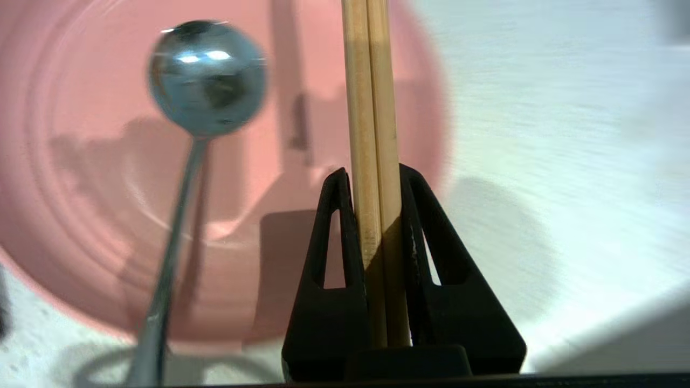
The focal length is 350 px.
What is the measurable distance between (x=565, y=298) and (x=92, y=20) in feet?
0.960

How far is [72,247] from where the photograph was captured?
0.478 feet

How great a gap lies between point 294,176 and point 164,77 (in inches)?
3.03

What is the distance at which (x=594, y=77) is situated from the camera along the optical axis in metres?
0.227

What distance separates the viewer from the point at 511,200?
0.216 metres

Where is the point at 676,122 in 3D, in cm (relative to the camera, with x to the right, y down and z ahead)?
(22.8, -5.3, 23.5)

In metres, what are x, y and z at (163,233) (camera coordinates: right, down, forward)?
(-0.084, 0.016, 0.165)

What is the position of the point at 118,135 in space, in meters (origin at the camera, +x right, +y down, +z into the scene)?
(-0.104, -0.030, 0.163)

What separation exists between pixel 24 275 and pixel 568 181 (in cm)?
27.8

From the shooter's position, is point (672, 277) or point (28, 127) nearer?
point (28, 127)

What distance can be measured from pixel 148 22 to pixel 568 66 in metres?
0.247

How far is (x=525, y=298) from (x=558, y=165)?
0.086m

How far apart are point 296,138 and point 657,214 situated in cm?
24.1

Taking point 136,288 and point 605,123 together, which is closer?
point 136,288

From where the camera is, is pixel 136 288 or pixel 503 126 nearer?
pixel 136 288

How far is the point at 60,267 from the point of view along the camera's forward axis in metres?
0.139

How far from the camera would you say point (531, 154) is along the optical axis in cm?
21.9

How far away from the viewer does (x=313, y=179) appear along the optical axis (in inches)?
7.00

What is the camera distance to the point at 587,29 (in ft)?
0.760

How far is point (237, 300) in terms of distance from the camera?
0.529 ft

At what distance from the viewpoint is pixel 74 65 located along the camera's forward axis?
0.154 m
